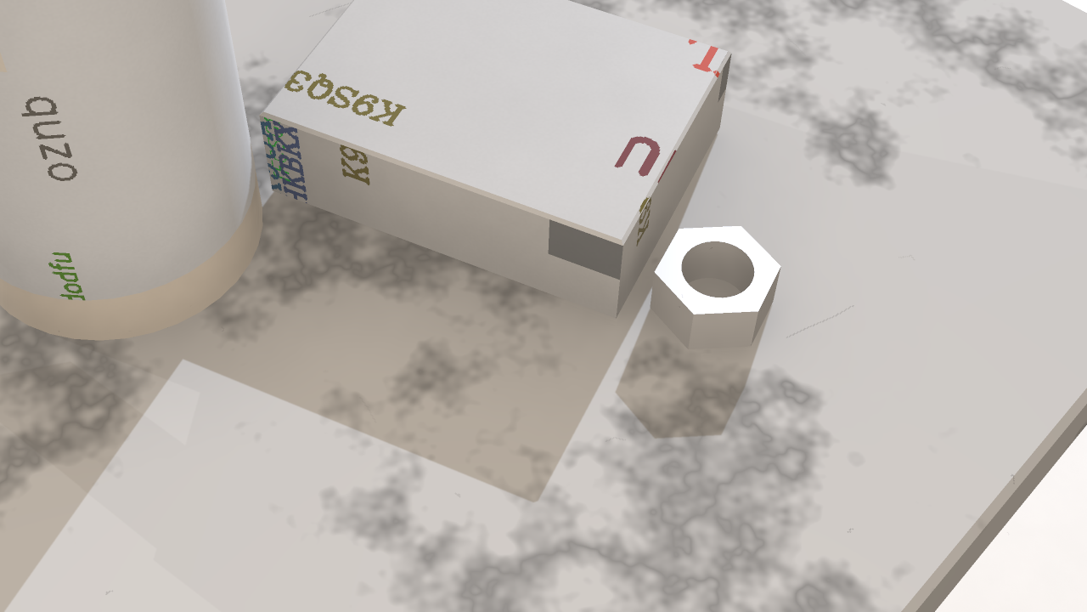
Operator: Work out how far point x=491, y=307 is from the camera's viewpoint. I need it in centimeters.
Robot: Roughly 36 centimeters
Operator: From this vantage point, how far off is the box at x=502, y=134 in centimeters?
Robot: Roughly 36 centimeters
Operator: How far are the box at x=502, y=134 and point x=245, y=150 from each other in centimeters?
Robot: Roughly 6 centimeters
